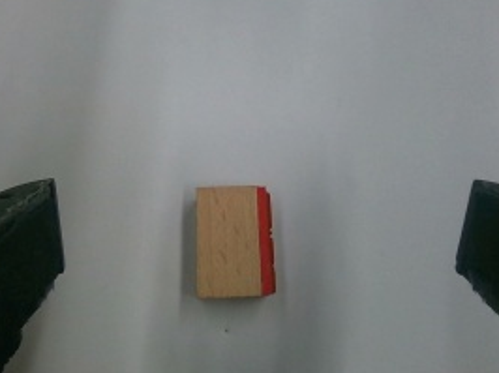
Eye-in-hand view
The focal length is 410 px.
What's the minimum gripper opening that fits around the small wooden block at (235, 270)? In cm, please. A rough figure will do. roughly 2 centimetres
